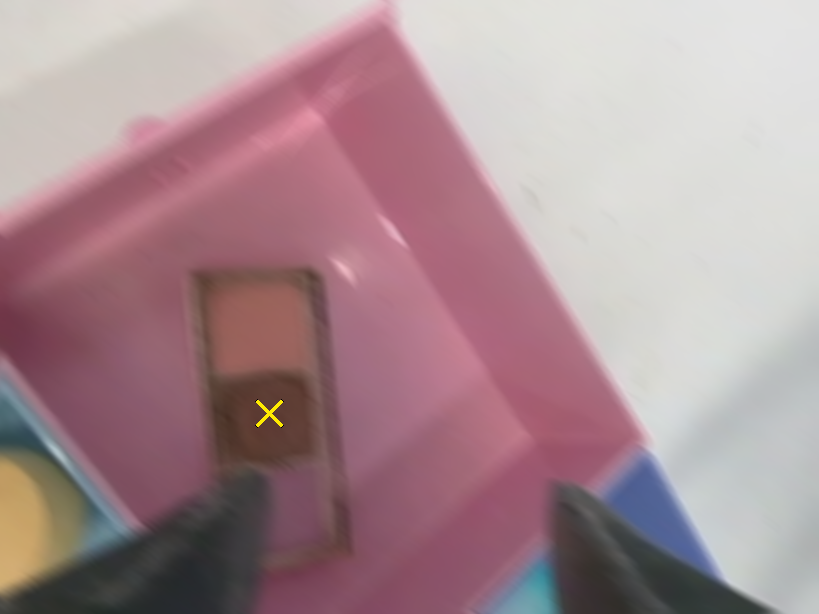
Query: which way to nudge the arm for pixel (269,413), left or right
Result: Left.
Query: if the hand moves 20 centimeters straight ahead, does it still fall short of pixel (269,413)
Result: No.
